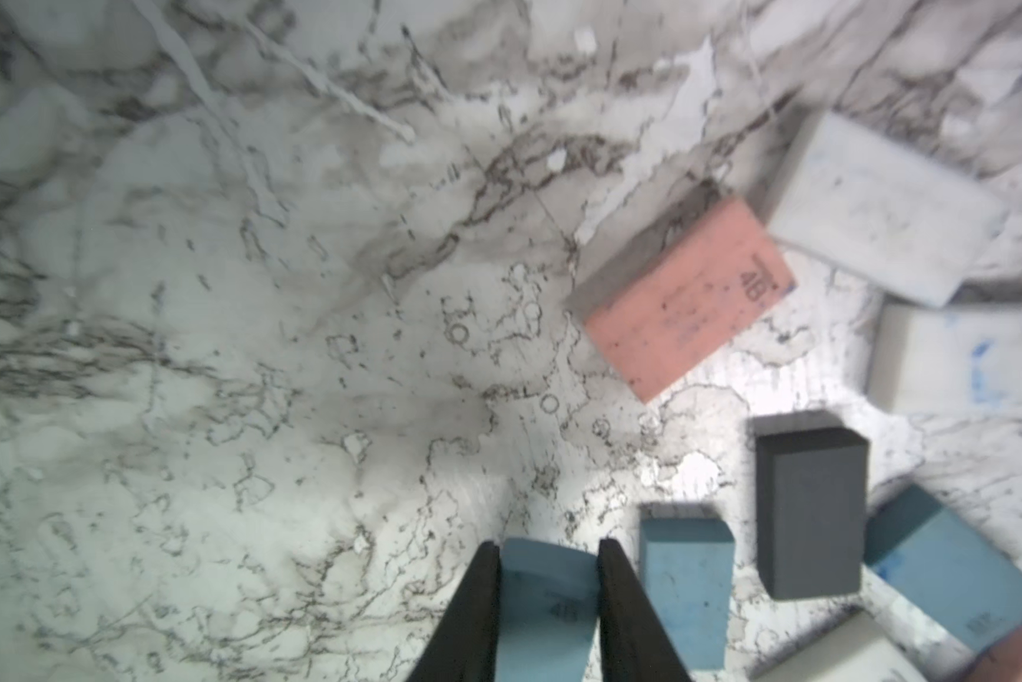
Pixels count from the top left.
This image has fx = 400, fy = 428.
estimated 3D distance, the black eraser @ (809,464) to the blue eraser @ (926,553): 1.6in
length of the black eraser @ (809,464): 1.8in
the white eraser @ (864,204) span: 1.8in
